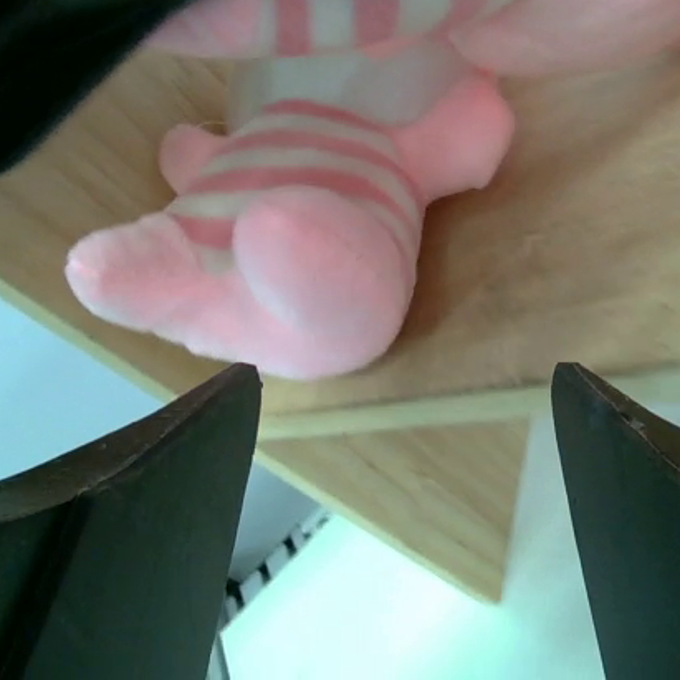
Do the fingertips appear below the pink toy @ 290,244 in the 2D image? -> Yes.
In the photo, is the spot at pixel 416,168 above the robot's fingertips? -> Yes.
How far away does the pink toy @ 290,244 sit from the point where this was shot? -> 160 mm.
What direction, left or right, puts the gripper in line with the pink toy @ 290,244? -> Left.
